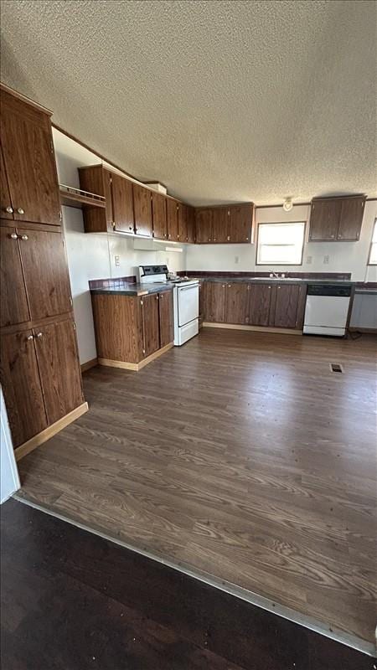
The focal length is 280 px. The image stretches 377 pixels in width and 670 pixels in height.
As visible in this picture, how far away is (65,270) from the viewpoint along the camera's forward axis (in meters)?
2.13

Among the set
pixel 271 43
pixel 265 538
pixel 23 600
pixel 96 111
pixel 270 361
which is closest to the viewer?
pixel 23 600

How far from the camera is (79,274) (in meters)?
3.16

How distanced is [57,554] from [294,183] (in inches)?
188

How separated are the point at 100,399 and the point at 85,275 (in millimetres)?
1483

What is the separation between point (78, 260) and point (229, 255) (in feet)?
11.1

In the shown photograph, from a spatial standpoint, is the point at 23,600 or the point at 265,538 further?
the point at 265,538

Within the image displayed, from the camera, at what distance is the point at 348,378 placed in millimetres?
3143

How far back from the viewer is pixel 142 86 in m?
2.31

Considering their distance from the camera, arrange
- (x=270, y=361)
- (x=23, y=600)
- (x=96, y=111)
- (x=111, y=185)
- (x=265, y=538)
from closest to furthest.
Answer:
(x=23, y=600), (x=265, y=538), (x=96, y=111), (x=111, y=185), (x=270, y=361)

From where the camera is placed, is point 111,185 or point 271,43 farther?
point 111,185

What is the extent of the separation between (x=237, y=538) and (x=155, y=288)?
2.82 metres

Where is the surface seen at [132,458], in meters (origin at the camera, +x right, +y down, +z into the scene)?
(-0.38, 0.84, 1.89)

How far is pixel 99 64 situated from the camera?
2.10 m

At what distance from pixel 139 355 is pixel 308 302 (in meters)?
3.04

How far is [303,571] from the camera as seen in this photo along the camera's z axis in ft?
3.96

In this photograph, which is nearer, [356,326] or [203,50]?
[203,50]

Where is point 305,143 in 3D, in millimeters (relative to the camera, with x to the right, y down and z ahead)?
(1277, -2091, 3041)

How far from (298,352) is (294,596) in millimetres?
3266

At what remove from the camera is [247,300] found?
518 cm

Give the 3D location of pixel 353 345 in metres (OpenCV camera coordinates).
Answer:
(2.58, 0.16, 4.34)

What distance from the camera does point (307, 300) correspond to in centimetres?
470

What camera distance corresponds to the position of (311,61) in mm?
2037
